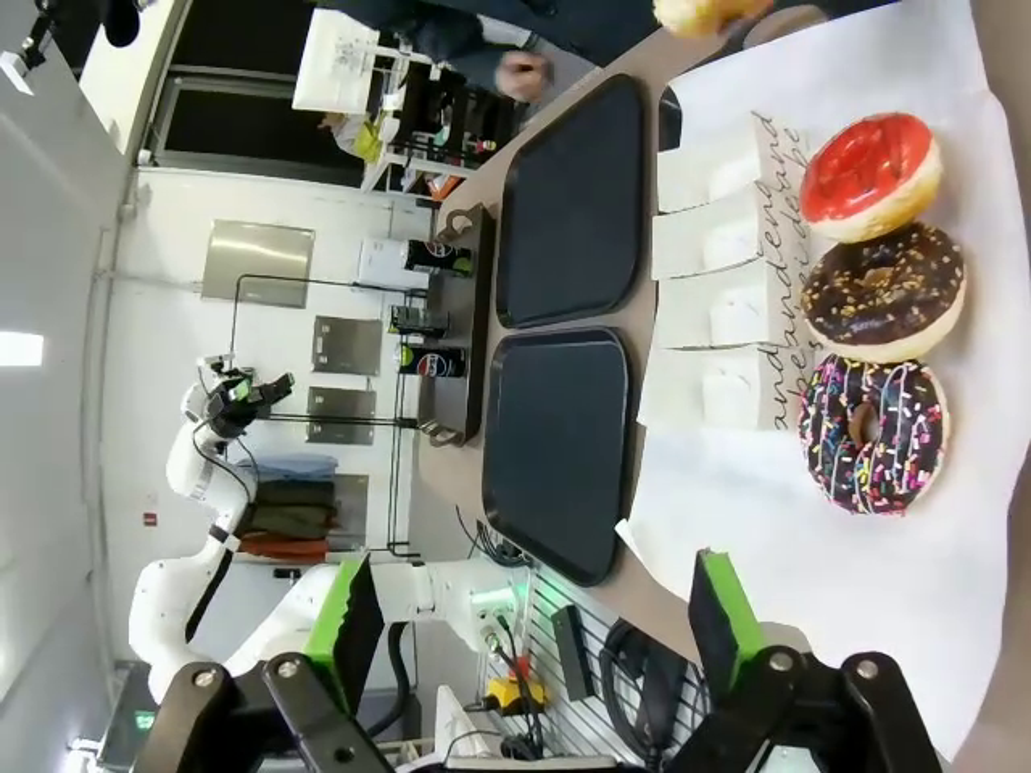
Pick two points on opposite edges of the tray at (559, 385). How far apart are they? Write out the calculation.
Actual size ≈ 27.3 cm
Opposite edges: (553, 567), (557, 332)
Size in the image = √((557 − 553)² + (567 − 332)²) = 235 px
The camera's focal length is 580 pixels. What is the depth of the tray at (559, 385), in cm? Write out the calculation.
Distance from the camera = focal length × actual size ÷ size in the image = 580 × 27.3 ÷ 235 = 67.4 cm
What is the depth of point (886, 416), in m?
0.258
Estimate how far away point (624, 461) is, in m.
0.539
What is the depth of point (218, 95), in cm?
329.4
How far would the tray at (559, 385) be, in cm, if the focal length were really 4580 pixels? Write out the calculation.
Distance from the camera = focal length × actual size ÷ size in the image = 4580 × 27.3 ÷ 235 = 532.1 cm
